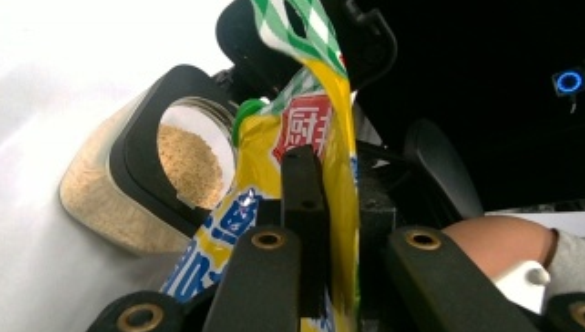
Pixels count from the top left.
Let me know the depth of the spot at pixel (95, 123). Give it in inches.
9.3 in.
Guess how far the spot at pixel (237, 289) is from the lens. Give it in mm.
61 mm.
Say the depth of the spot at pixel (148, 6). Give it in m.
0.287 m.
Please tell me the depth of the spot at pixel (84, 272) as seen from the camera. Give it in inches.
8.3 in.
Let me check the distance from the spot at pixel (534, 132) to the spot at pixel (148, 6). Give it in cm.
134.1 cm.
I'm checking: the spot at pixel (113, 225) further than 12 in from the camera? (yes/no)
No.
